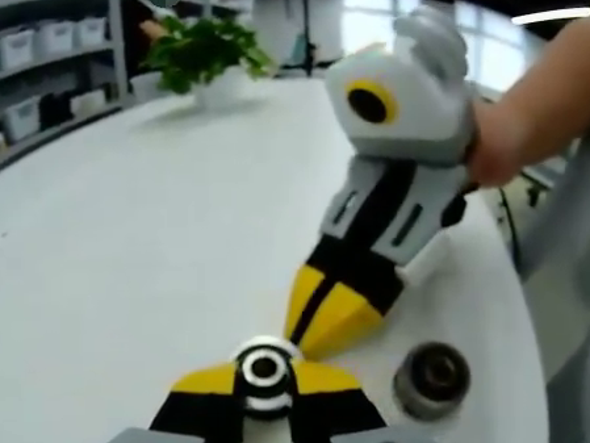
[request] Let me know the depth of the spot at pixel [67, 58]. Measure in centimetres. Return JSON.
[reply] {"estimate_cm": 129.0}
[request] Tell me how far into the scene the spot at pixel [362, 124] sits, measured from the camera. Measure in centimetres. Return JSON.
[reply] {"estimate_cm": 13.3}
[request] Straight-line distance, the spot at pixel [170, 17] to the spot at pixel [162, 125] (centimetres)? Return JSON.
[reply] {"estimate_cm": 32.7}
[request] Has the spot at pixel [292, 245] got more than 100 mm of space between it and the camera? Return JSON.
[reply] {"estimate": true}
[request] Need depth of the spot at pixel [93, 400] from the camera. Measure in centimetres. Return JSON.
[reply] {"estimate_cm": 10.2}
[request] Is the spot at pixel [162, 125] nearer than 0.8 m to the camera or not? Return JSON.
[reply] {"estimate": true}
